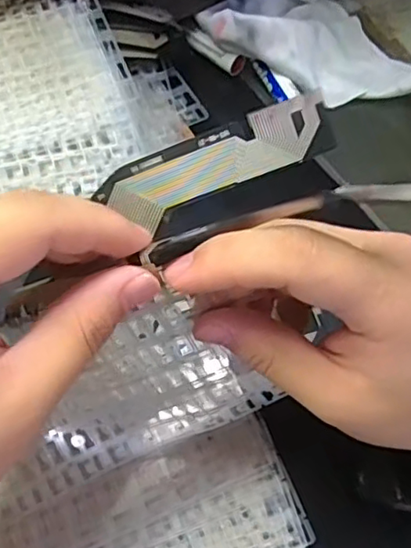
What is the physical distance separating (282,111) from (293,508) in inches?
7.34

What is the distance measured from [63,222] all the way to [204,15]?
29.5 centimetres

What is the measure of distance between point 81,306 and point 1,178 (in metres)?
0.158

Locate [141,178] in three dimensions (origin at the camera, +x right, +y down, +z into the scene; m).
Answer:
(-0.023, -0.034, 0.216)

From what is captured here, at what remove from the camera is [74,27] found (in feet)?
1.100

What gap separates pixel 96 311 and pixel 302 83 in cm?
28.8

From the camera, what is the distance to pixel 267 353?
21.4 cm

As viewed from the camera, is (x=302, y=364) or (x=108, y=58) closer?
(x=302, y=364)

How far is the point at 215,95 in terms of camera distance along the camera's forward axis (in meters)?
0.429

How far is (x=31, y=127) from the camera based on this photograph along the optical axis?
310 millimetres

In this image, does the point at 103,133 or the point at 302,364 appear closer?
the point at 302,364

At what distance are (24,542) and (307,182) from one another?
26.7 centimetres

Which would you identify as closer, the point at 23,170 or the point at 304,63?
the point at 23,170

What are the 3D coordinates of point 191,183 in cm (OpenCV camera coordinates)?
(-0.5, -3.2, 21.5)

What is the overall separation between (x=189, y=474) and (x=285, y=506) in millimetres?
49

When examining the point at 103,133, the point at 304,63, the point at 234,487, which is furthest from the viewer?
the point at 304,63

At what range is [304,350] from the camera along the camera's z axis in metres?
0.215

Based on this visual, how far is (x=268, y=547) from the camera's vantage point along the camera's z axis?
0.909 feet

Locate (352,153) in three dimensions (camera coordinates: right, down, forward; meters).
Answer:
(0.098, -0.080, 0.407)

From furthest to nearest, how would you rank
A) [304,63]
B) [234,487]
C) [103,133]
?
[304,63]
[103,133]
[234,487]

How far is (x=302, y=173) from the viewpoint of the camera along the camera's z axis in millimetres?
397

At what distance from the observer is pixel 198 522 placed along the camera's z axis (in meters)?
0.280

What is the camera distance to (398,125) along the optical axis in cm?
42.3
